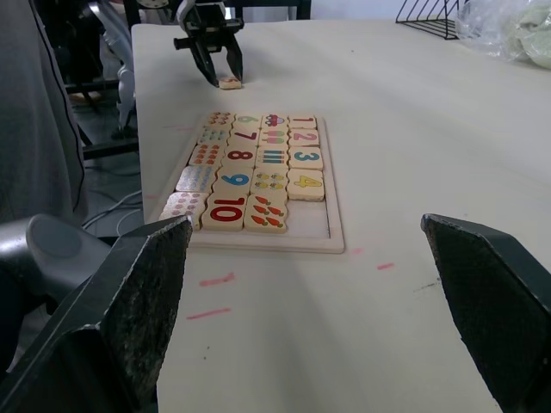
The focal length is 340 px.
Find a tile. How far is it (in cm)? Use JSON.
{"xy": [230, 82], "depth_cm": 44.5}
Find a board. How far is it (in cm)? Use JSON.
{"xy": [336, 243], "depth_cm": 22.0}
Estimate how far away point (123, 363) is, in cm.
6.0
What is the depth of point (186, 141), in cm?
32.9
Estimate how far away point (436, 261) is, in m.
0.10
